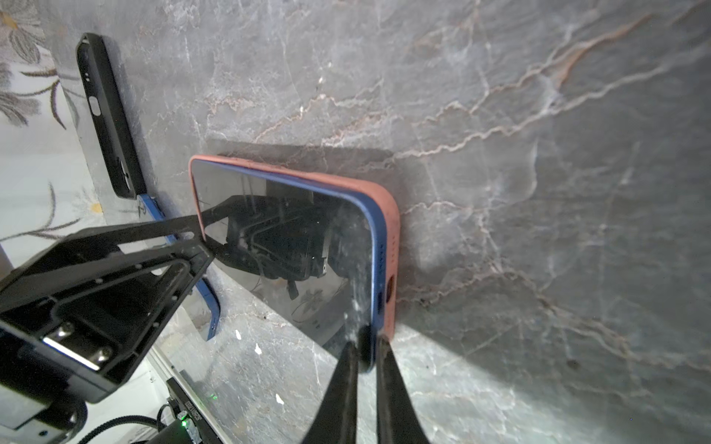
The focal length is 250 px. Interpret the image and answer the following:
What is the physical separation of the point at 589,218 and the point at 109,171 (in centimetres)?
43.1

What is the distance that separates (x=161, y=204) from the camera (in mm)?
255

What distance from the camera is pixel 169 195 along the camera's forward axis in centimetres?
23.3

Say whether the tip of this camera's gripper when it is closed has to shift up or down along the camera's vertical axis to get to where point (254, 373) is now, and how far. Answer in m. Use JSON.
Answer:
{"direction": "down", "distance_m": 0.080}

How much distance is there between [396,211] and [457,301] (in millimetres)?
36

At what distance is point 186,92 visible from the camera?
6.54 inches

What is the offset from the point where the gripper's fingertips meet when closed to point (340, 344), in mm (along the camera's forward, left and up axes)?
(10, 9, -1)

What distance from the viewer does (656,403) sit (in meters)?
0.06

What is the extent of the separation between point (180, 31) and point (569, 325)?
0.23m

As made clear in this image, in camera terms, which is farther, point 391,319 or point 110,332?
point 110,332

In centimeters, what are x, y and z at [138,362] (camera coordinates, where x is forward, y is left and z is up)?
(14.0, 12.6, -7.8)

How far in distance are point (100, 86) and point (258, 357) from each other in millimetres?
298

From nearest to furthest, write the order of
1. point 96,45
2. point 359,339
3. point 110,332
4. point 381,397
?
1. point 381,397
2. point 359,339
3. point 110,332
4. point 96,45

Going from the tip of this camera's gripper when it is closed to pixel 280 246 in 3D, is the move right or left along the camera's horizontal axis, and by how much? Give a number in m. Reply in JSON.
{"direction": "left", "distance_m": 0.038}

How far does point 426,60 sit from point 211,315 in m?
0.25

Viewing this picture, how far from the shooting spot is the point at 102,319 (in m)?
0.13

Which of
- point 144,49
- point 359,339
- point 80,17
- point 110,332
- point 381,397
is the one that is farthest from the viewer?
point 80,17

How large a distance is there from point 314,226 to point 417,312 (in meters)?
0.05

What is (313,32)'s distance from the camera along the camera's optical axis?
0.10 metres

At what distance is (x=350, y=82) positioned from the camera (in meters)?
0.09

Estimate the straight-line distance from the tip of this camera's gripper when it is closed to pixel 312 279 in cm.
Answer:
3.4

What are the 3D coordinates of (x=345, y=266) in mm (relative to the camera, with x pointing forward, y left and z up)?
(92, 7, -18)

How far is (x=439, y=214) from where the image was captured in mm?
84

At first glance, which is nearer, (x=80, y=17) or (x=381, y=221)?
(x=381, y=221)

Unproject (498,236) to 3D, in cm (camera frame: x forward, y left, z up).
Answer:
(7.6, -4.0, -0.7)

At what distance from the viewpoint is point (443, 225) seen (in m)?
0.09

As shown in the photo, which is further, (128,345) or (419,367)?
(128,345)
